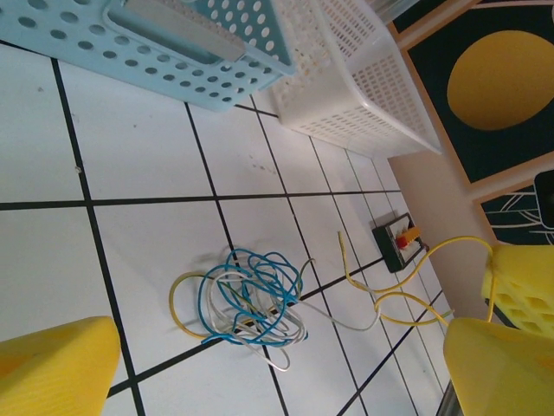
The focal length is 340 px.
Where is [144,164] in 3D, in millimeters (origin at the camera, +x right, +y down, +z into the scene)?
(-90, -31, 234)

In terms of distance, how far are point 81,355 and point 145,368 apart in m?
0.121

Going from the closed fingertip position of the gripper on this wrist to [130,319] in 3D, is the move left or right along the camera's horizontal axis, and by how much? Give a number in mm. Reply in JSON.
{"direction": "left", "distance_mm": 81}

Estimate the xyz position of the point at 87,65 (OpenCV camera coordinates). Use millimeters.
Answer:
(-122, -94, 221)

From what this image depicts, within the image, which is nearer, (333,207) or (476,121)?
(333,207)

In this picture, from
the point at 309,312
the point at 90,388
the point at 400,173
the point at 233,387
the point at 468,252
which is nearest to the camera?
the point at 90,388

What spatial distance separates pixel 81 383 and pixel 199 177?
7.99 inches

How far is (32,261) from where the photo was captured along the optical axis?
16.3cm

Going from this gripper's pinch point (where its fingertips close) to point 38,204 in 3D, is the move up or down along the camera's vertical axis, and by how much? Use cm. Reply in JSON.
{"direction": "up", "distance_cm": 3.7}

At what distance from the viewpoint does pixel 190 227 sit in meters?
0.244

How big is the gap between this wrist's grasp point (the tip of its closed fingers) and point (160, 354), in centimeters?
12.8

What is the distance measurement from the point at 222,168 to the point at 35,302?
0.171 m

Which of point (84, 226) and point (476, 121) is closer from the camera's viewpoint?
point (84, 226)

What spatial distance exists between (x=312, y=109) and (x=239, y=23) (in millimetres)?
110

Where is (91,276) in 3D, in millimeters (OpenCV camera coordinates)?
(-98, 36, 181)

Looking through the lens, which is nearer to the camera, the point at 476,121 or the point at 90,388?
the point at 90,388

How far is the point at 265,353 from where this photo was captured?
25.2 cm

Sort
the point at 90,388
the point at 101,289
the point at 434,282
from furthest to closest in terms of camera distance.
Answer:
the point at 434,282 → the point at 101,289 → the point at 90,388

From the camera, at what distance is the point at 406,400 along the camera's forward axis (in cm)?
37.9

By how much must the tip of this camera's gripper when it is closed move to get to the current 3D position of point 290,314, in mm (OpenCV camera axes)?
(11, 51, 187)

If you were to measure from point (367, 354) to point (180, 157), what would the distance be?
27.2 centimetres

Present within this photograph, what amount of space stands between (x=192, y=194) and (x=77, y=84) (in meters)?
0.103

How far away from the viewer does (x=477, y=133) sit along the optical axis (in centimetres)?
65.1

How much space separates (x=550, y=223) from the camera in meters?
0.240

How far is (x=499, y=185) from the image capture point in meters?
0.634

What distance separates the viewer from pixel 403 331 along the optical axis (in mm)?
441

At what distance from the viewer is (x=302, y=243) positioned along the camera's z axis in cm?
34.3
